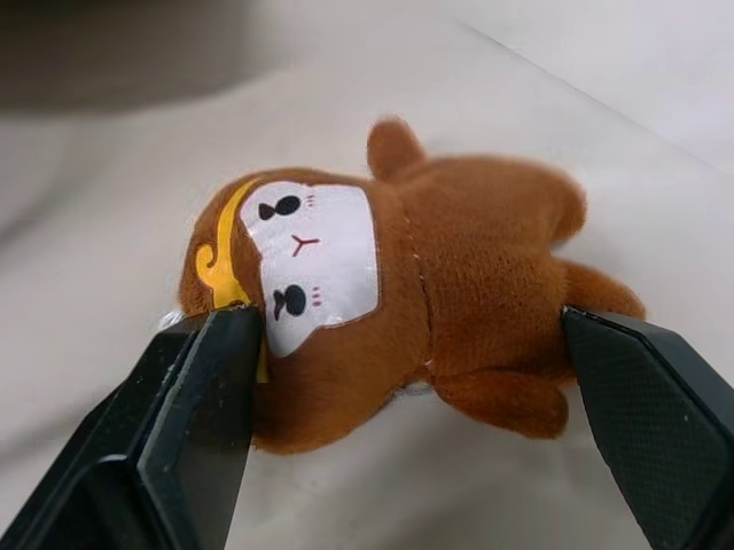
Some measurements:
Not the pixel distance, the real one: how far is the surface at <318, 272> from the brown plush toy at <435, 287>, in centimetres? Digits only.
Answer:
2.4
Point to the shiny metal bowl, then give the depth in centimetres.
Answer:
not in frame
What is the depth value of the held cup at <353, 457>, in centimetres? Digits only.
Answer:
not in this picture
